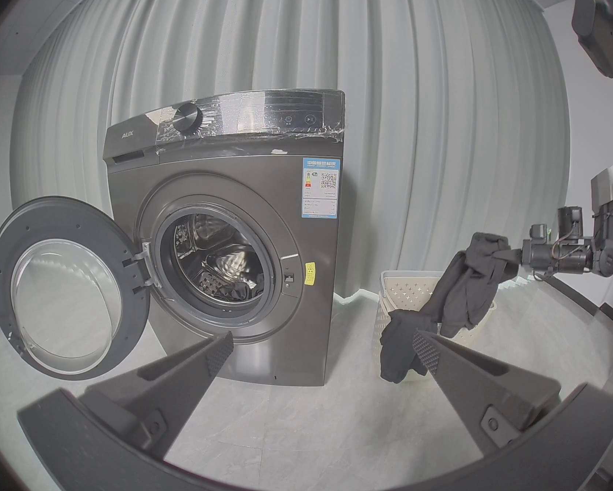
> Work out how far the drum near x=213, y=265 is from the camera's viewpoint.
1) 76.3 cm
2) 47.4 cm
1
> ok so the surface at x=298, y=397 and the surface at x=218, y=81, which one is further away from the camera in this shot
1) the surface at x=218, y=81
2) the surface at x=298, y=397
1
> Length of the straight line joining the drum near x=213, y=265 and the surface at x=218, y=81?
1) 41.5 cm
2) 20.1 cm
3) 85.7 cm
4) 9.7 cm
3
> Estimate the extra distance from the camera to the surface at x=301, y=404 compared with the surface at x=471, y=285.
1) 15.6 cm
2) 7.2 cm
1
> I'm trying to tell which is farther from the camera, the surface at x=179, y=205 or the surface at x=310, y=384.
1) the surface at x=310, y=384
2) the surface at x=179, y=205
1
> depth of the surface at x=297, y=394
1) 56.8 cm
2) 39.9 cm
1
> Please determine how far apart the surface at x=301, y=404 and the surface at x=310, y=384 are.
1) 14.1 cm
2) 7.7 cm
2
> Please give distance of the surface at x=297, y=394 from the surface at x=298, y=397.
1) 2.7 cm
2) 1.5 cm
2
